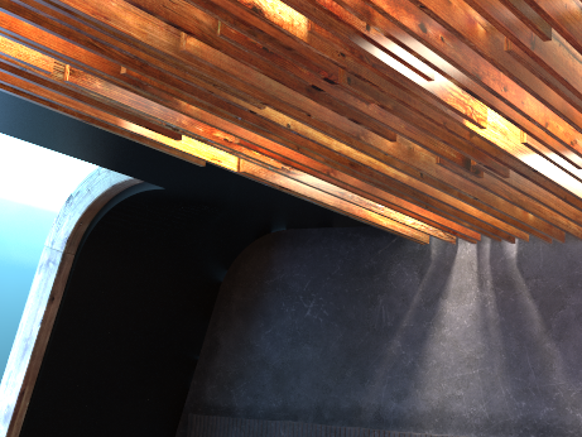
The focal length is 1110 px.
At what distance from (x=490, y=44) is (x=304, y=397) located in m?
4.50

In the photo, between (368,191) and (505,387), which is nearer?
(368,191)

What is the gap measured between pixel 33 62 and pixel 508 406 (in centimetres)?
407

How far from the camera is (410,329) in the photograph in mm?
7277

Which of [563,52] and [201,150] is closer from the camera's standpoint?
[563,52]

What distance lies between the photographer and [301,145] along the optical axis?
4.79m

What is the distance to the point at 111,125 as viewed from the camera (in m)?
4.76

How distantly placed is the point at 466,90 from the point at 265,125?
0.98 metres

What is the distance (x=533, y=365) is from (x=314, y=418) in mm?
1544

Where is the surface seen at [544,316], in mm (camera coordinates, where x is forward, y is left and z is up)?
(6831, -1523, -582)

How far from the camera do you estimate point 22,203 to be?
8095 millimetres

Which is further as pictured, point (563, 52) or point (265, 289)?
point (265, 289)

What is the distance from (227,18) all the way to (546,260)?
4049mm

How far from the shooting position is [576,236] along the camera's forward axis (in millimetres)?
6557

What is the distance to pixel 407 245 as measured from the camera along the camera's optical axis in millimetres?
7400

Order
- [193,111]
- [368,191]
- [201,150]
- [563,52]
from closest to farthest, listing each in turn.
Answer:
[563,52] → [193,111] → [201,150] → [368,191]

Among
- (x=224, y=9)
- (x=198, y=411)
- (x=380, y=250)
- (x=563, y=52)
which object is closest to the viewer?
(x=224, y=9)

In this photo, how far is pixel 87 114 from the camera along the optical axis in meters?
4.54

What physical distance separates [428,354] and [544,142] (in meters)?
2.92

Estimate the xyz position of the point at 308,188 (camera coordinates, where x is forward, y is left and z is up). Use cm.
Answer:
(590, -9, 16)

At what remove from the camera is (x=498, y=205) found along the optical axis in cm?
590

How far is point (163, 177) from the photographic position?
6.25 meters

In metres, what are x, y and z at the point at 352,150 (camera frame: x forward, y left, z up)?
(5.03, -0.28, 0.31)
